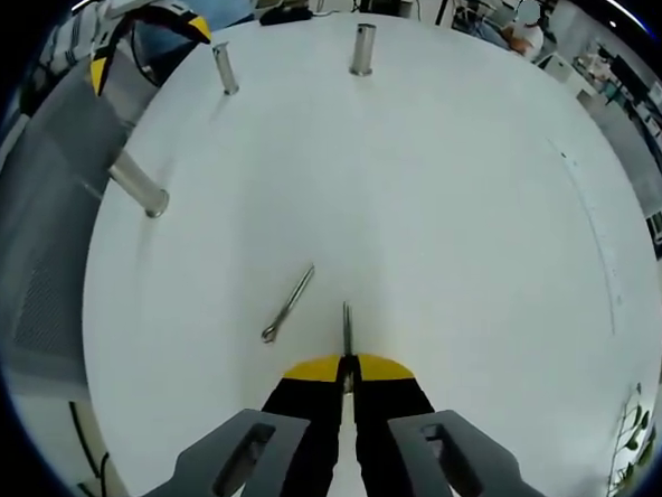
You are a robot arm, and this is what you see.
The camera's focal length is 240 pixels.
Let me know the depth of the cotter pin at pixel <346, 327>. (in inches)
5.0 in
How far is the bare metal pin at pixel <360, 47> from me, looking through this camera in inches?
7.1 in
Quick check: how far is the cotter pin at pixel <346, 327> from the spot at pixel <322, 296> in inches?
0.9 in
Work out which of the spot at pixel <300, 318> and the spot at pixel <321, 175> is closer to the camera.
The spot at pixel <300, 318>
When you look at this picture and think about how far things are from the camera, which would you say is nearer, the spot at pixel <539, 212> or the spot at pixel <481, 320>?
The spot at pixel <481, 320>
Which lies at a shorter distance from the camera: the spot at pixel <322, 296> or the spot at pixel <491, 158>?
The spot at pixel <322, 296>
Tell me the distance from the camera to the spot at pixel <301, 231>. (in inches)
5.7 in
